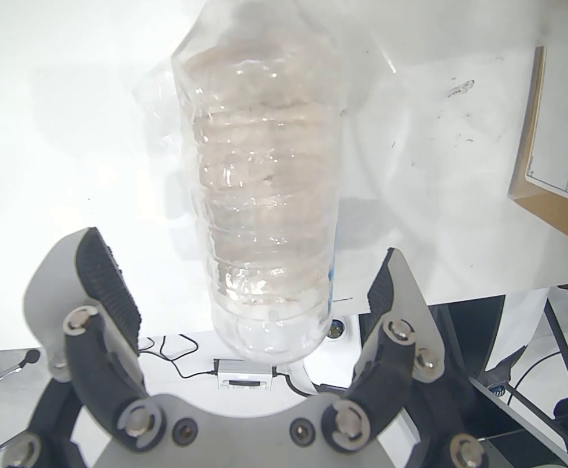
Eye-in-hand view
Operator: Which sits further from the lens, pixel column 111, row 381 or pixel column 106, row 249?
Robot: Pixel column 106, row 249 is further.
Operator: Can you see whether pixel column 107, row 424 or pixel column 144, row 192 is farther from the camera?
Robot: It would be pixel column 144, row 192.
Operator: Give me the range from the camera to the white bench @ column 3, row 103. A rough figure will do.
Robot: I'd say 12 centimeters.
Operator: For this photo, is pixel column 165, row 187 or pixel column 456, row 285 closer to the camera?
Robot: It's pixel column 165, row 187.
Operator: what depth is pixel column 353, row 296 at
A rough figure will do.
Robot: It's about 21 centimeters away.
